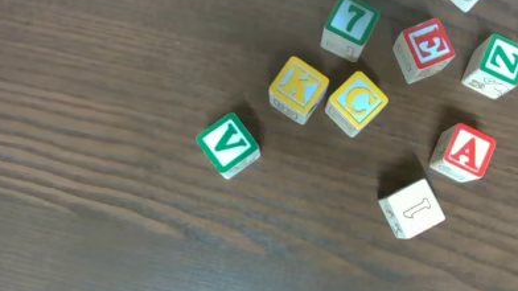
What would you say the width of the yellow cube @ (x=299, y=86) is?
Probably around 3.2 cm.
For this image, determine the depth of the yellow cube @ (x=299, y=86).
Somewhere near 28.2 cm.
